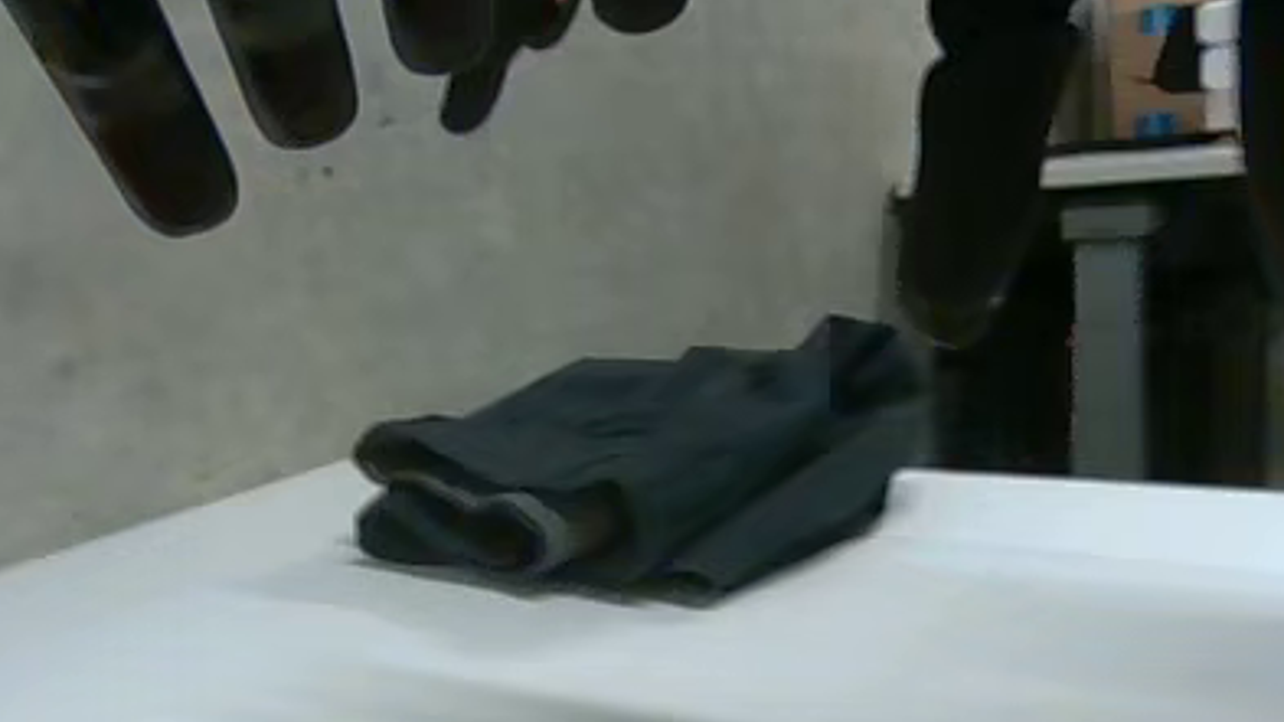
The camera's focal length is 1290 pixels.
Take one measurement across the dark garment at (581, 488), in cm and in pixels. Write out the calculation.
Actual span ≈ 28.4 cm
Edge pixels: (361, 526), (921, 431)
Apparent span = sqrt((921 - 361)^2 + (526 - 431)^2) = 568 px
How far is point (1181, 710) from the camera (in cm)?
41.4
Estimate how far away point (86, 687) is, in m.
0.52
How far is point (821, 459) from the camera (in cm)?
61.4
